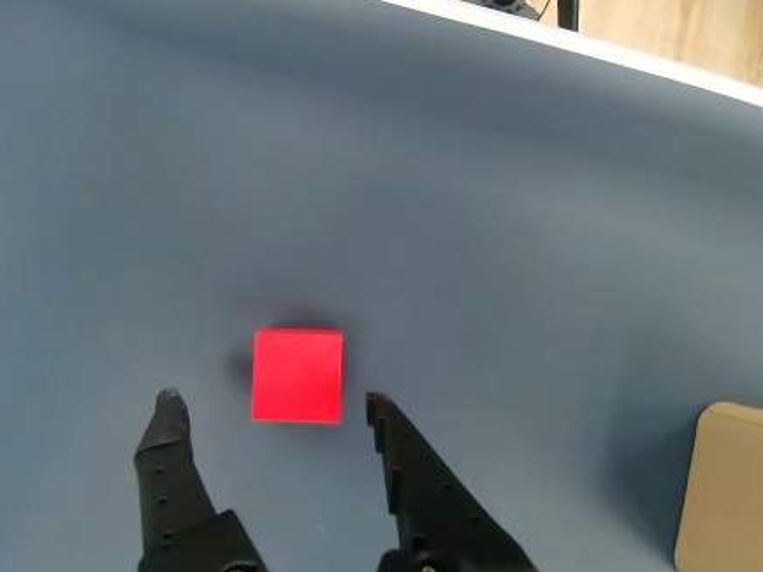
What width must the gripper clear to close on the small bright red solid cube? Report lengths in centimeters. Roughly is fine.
3 centimeters
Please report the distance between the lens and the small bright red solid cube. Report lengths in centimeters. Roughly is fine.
15 centimeters
